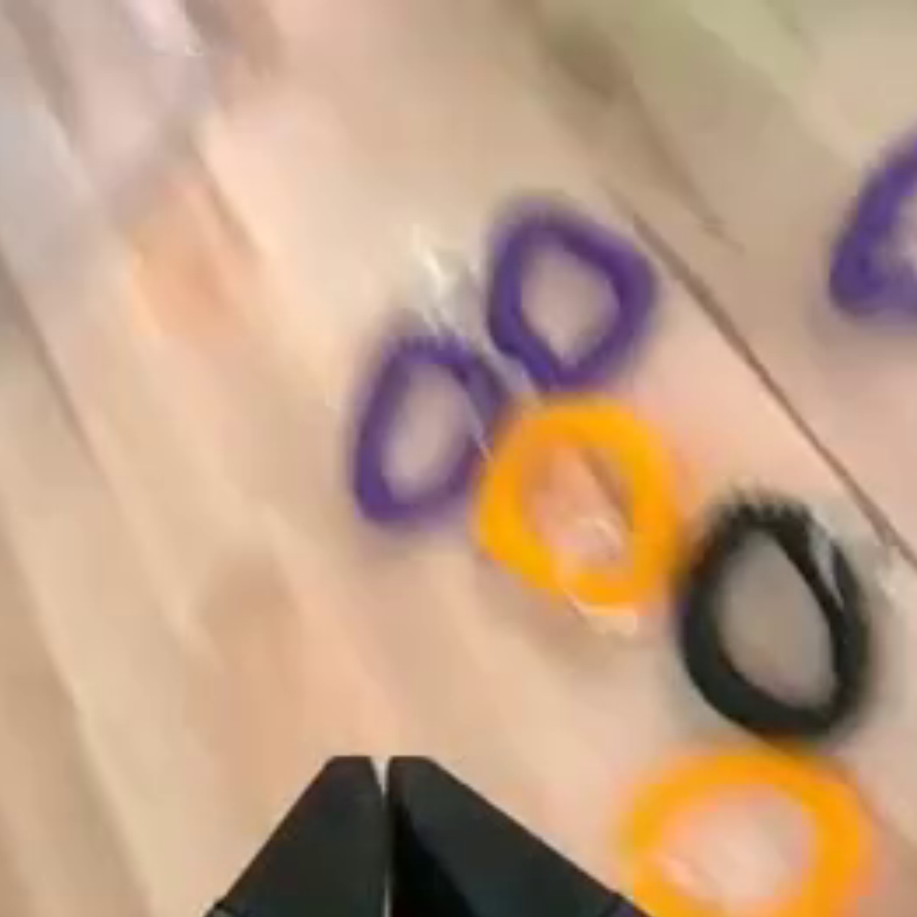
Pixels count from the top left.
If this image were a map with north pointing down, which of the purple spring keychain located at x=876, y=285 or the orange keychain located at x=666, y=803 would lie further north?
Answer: The orange keychain.
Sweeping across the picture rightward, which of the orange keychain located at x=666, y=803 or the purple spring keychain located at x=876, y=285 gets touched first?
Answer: The orange keychain.
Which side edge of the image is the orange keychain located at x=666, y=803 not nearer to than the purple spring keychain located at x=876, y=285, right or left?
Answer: Right.
